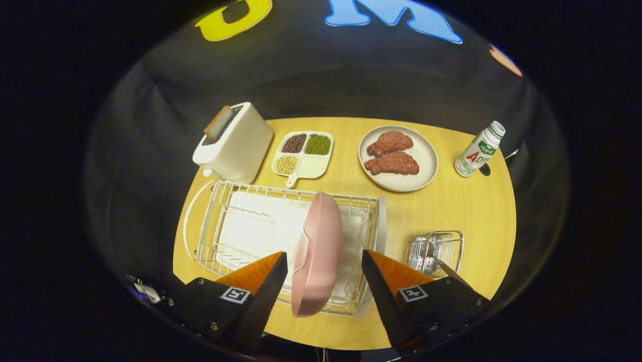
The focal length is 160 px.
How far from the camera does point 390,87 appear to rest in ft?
1.179

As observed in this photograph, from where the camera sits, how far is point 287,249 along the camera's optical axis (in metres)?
0.325

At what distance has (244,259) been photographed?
1.081 feet

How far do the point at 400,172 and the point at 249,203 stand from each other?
387 millimetres

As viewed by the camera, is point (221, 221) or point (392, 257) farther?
point (221, 221)

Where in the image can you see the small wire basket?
[439,252]

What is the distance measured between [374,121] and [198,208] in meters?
0.678

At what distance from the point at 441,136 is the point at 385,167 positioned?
25.5cm

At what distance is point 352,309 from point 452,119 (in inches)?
25.69

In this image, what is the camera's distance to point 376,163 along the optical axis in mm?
365

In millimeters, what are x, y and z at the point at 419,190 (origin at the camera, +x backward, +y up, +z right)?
(-331, -23, 224)

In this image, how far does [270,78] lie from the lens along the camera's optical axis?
397 mm

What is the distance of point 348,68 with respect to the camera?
1.096 ft

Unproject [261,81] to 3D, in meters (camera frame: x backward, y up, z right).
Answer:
(-0.410, 0.366, -0.191)

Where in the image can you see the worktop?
(472, 201)

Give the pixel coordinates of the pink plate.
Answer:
(317, 252)

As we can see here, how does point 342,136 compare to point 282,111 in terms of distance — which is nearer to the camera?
point 342,136

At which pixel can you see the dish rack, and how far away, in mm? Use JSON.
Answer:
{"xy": [280, 237], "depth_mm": 343}

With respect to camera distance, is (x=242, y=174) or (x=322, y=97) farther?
(x=322, y=97)

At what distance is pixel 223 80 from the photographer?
1.297ft

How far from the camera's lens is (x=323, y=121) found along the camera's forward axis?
0.507 m
